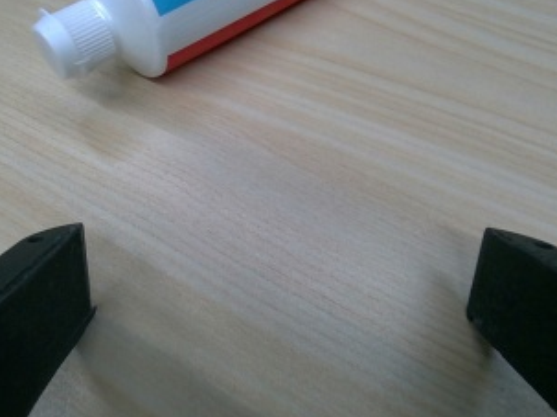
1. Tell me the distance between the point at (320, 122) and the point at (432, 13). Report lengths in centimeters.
It comes to 7 cm.
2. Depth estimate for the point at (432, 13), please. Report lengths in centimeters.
Somewhere near 15 cm.
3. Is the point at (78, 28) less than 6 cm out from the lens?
Nope.
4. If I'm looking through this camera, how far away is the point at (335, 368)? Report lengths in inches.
That's 4 in.
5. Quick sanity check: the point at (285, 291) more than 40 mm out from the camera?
Yep.
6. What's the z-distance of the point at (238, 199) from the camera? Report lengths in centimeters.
It's roughly 11 cm from the lens.
